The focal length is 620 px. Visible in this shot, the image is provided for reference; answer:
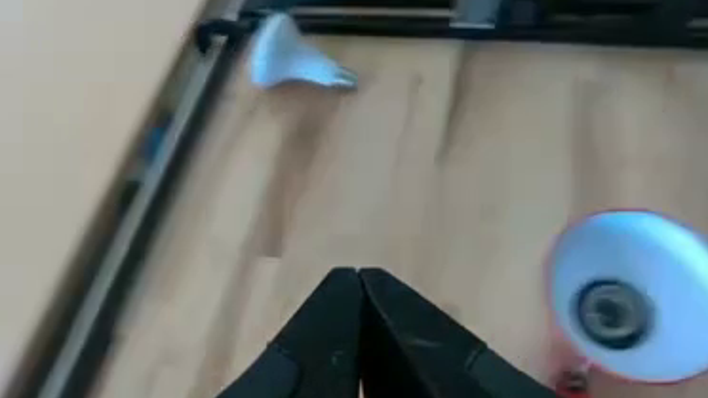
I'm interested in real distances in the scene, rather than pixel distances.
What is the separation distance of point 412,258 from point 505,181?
0.133m

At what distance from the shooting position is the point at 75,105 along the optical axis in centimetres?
81.0

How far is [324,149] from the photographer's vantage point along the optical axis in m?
0.718

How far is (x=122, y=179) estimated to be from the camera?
2.418ft

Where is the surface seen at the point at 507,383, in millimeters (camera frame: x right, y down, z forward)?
(16, 19, 67)

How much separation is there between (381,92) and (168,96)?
11.46 inches

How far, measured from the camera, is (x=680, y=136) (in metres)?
0.669

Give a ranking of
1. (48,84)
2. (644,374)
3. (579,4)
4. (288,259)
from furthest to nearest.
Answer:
(48,84) > (579,4) > (288,259) > (644,374)

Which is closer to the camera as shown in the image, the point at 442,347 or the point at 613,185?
the point at 442,347

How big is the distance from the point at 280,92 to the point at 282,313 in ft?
0.991

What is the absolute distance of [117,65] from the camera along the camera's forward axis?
84.4cm

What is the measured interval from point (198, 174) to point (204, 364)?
235 millimetres

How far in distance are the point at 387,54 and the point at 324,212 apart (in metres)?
0.245

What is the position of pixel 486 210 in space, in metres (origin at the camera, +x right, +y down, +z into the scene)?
(0.134, 0.011, 0.647)

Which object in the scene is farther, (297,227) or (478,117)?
(478,117)

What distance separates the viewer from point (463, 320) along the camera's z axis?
0.585 meters

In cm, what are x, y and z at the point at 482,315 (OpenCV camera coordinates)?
(11.8, 10.7, 58.5)

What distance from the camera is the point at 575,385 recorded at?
1.769 ft

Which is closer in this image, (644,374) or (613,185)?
(644,374)

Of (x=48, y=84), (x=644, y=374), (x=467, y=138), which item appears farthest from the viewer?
(x=48, y=84)

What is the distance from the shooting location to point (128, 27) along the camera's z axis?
0.891 metres

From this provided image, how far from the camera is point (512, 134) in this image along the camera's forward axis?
27.42 inches

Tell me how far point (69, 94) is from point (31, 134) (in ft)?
0.254
